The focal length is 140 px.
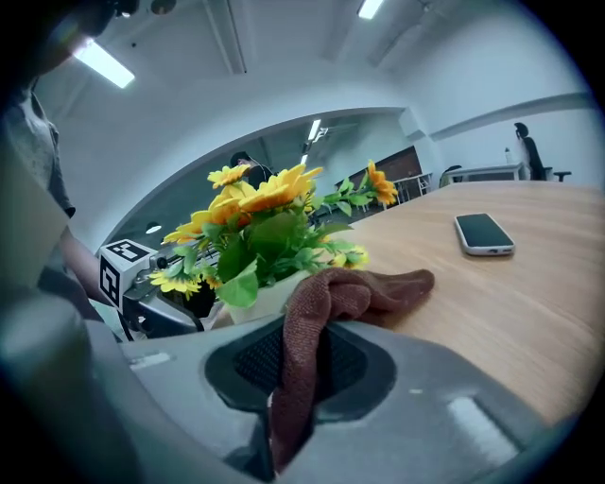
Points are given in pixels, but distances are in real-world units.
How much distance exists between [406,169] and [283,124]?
3.01 m

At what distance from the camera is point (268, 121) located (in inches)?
62.32

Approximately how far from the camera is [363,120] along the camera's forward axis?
3181mm

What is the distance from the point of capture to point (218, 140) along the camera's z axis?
153.8 cm

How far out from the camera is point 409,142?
231.6 centimetres

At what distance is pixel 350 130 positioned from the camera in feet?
12.91

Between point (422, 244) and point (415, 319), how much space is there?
0.17m

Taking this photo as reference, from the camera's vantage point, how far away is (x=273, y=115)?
157.3 cm

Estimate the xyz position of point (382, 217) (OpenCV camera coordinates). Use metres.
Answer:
(0.276, -0.086, 0.467)

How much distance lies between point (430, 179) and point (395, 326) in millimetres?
3471

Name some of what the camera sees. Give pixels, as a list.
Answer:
- brown woven cloth (326, 297)

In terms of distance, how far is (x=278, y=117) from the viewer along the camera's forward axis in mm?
1588

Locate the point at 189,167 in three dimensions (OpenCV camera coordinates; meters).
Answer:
(-1.679, -1.087, 1.611)

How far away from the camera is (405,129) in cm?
207.5

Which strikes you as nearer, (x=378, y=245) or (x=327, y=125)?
(x=378, y=245)

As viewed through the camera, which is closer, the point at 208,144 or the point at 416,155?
the point at 208,144

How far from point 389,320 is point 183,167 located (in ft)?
8.41

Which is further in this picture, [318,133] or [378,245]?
[318,133]
